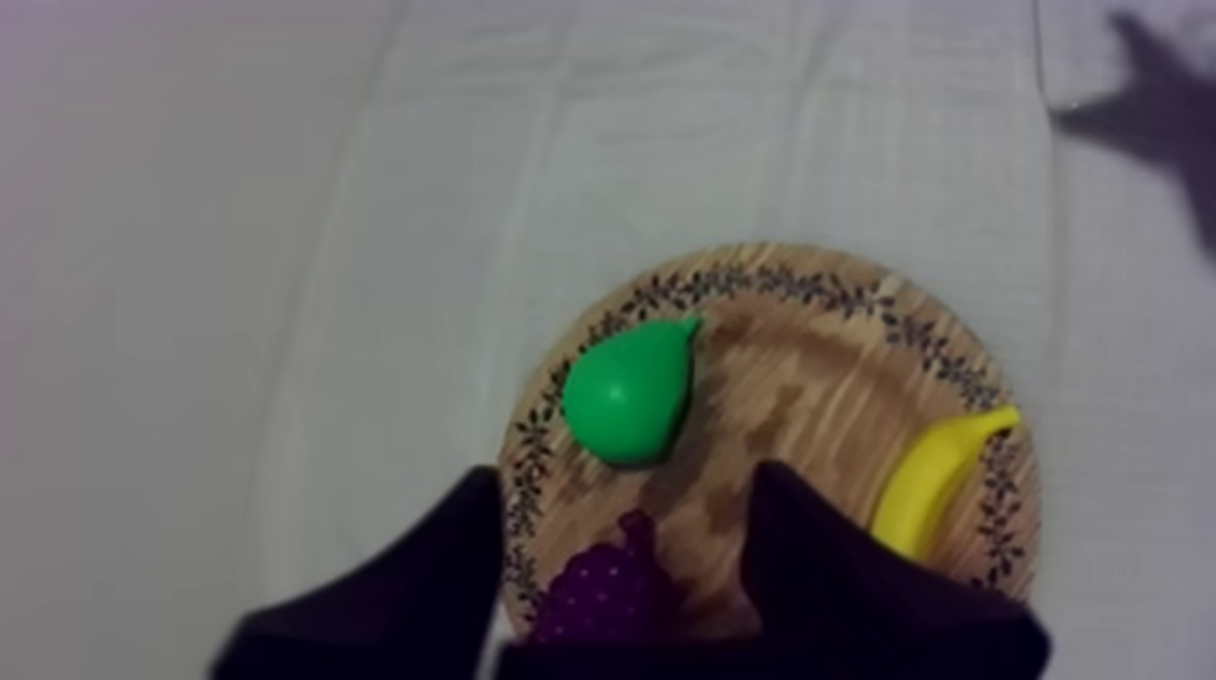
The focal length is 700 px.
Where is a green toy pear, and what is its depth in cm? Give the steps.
Position in the image: (627, 384)
Endpoints: (615, 463), (634, 328)
Size in the image = √((634 − 615)² + (463 − 328)²) = 136 px
Physical size ≈ 7.5 cm
Distance from the camera = focal length × physical size / size in the image = 700 × 7.5 / 136 = 38.6 cm
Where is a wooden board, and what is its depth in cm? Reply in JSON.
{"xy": [838, 360], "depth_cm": 38.3}
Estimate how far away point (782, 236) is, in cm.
41.4
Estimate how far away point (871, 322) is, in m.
0.375
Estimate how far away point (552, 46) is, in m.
0.516
